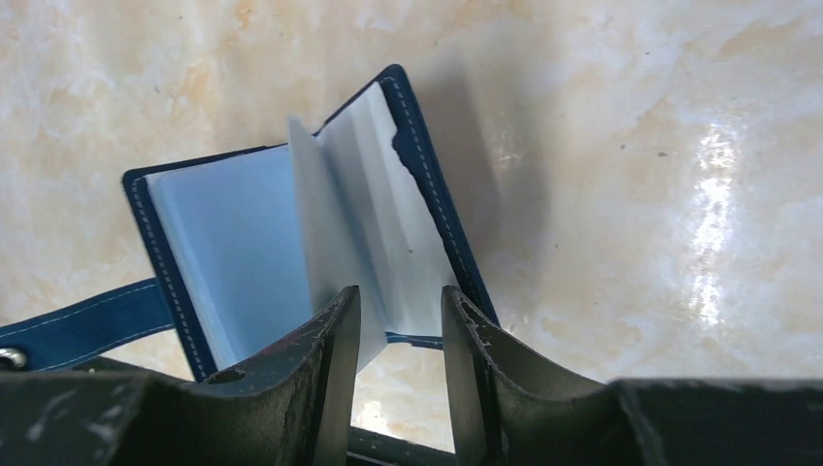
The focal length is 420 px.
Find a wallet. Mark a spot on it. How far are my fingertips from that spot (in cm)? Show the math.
Where the fingertips would meet: pixel (400, 294), depth: about 14.9 cm
Wallet: pixel (279, 223), depth: about 16.5 cm
Ahead = object depth - fingertip depth = 16.5 - 14.9 = 1.6 cm
Right of the fingertips: about -4.8 cm
Down from the fingertips: about -2.5 cm
Total distance = sqrt(ahead^2 + right^2 + down^2) = sqrt(1.6^2 + (-4.8)^2 + (-2.5)^2) = 5.6 cm
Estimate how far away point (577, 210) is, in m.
0.16
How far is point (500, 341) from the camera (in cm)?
9.4
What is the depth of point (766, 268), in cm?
13.9
